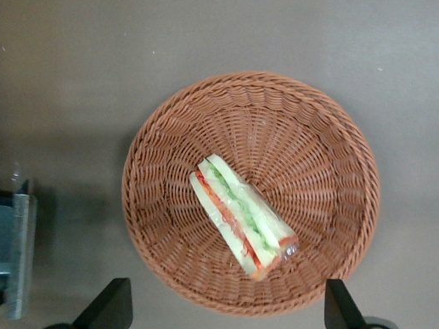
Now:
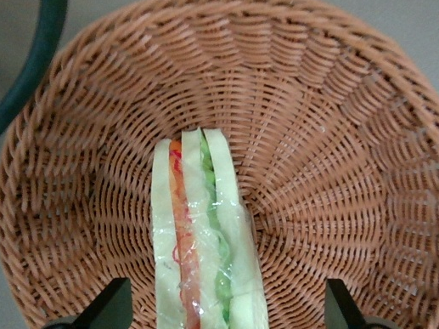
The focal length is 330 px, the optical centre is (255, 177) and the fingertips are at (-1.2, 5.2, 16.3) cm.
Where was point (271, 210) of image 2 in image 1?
[267, 178]
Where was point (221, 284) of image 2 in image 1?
[248, 220]
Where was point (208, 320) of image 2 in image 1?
[249, 236]
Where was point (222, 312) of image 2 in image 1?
[253, 230]
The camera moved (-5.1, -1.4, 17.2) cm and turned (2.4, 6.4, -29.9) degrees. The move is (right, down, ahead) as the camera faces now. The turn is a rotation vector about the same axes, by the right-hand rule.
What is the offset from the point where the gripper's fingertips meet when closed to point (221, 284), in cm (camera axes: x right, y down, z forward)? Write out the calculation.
Same point in image 1: (248, 220)
Lens distortion: small
With the camera's turn undone = (248, 220) rotated by (-2.4, -6.4, 29.9) degrees = (188, 215)
Parallax in y = 215 - 284 = -69 px
Pixels from centre = 215 - 177 = 38 px
Depth = (focal length * move down - pixels from centre * move ahead) / parallax = (330 * (-1.4) - 38 * 17.2) / (-69) = (-462 - 653.6) / (-69) = -1115.6 / (-69) = 16.2 cm
Right of the camera = (x - centre x) * depth / focal length = (221 - 255) * 16.2 / 330 = -1.7 cm
Down from the camera = (y - centre y) * depth / focal length = (284 - 177) * 16.2 / 330 = 5.3 cm
Offset = (right, down, depth) - fingertips = (-1.7, 5.3, 16.2) - (-1.2, 5.2, 16.3) = (-0.5, 0.1, -0.1) cm
Between the fingers? yes
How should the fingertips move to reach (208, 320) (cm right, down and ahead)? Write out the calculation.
Same point in image 1: (249, 236)
Lens distortion: small
With the camera's turn undone = (249, 236) rotated by (-2.4, -6.4, 29.9) degrees = (180, 230)
Parallax in y = 230 - 320 = -90 px
Pixels from centre = 230 - 177 = 53 px
Depth = (focal length * move down - pixels from centre * move ahead) / parallax = (330 * (-1.4) - 53 * 17.2) / (-90) = (-462 - 911.6) / (-90) = -1373.6 / (-90) = 15.3 cm
Right of the camera = (x - centre x) * depth / focal length = (208 - 255) * 15.3 / 330 = -2.2 cm
Down from the camera = (y - centre y) * depth / focal length = (320 - 177) * 15.3 / 330 = 6.6 cm
Offset = (right, down, depth) - fingertips = (-2.2, 6.6, 15.3) - (-1.2, 5.2, 16.3) = (-1.0, 1.4, -1.0) cm
Between the fingers? maybe
